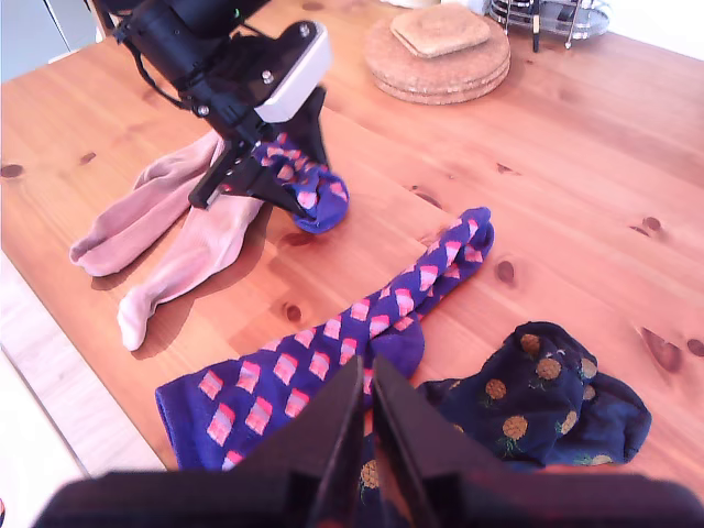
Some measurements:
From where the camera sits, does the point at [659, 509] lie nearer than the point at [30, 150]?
yes
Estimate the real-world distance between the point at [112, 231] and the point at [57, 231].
Roughly 81 mm in a straight line.
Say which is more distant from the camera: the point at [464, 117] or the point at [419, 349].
The point at [464, 117], I'd say.
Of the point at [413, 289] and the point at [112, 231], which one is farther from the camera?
Looks like the point at [112, 231].
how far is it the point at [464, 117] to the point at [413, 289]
approx 284 mm
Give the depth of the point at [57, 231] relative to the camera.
493 mm from the camera.
